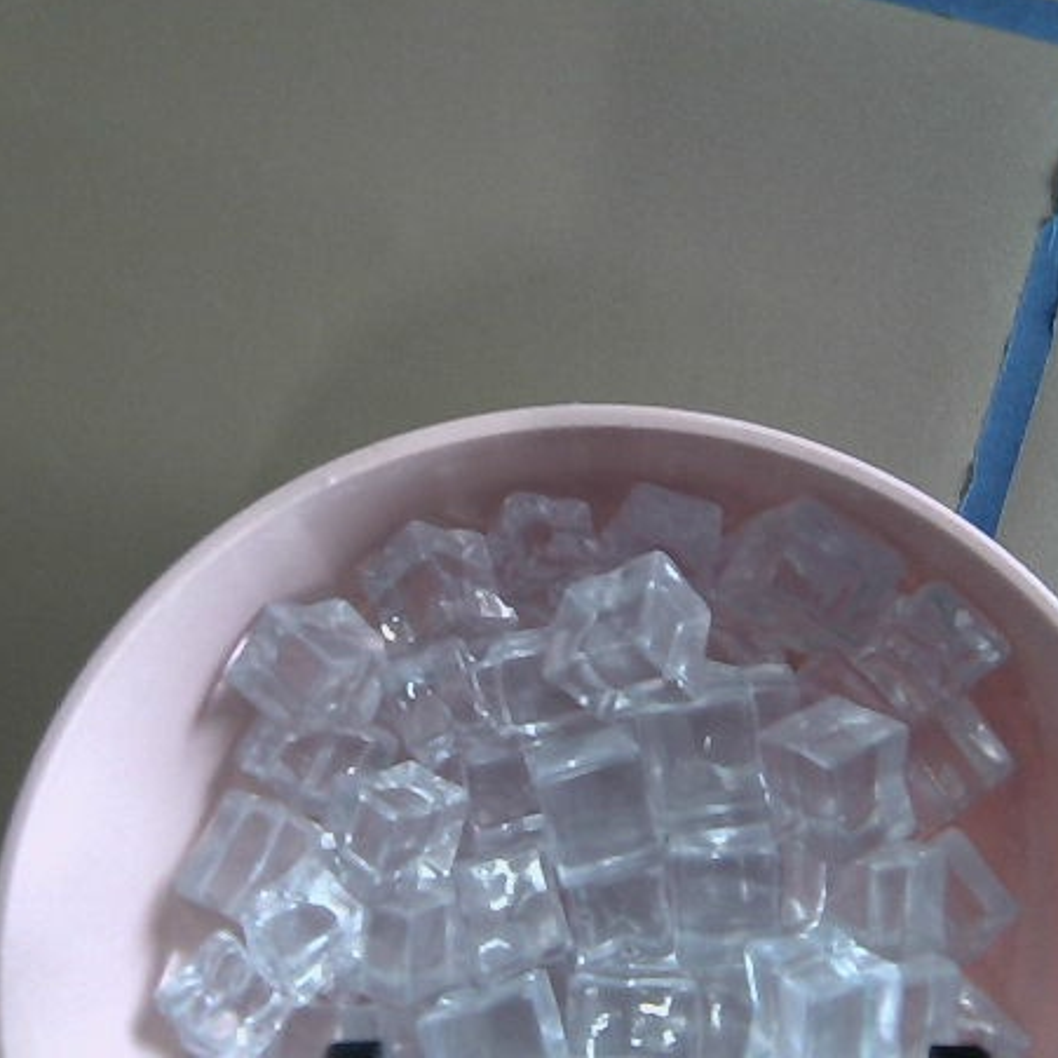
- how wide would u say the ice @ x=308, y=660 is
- 3.1 cm
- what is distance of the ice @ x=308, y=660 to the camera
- 21.5 cm
